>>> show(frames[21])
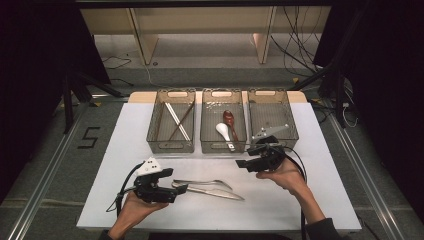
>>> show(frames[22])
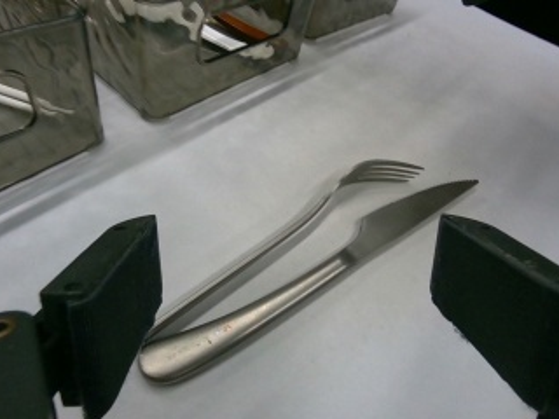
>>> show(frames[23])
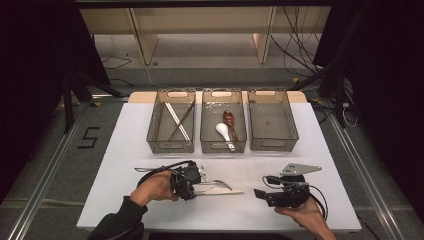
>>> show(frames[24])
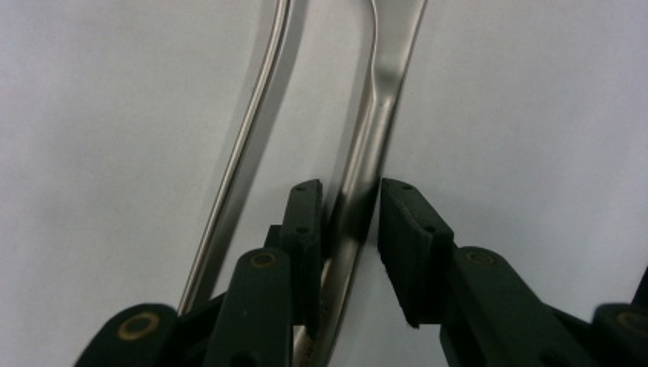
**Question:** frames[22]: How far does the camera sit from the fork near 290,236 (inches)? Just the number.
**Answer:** 8.2

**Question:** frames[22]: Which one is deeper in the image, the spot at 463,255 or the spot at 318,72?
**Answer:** spot at 318,72

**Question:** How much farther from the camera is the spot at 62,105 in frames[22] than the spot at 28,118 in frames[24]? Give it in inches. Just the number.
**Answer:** 2.8

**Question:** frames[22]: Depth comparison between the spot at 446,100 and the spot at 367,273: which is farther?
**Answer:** spot at 446,100

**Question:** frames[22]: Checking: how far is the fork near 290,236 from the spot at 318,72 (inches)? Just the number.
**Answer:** 6.6

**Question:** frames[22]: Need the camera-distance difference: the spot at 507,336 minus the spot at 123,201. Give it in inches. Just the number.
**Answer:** -4.7

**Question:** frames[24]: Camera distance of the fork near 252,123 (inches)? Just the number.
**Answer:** 4.2

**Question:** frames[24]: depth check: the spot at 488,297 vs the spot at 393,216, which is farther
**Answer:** spot at 393,216

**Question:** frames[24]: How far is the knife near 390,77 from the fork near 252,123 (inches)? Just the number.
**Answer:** 1.8

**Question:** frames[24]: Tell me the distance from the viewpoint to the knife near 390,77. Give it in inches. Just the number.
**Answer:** 4.1

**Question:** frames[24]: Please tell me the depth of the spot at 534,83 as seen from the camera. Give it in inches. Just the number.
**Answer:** 4.1

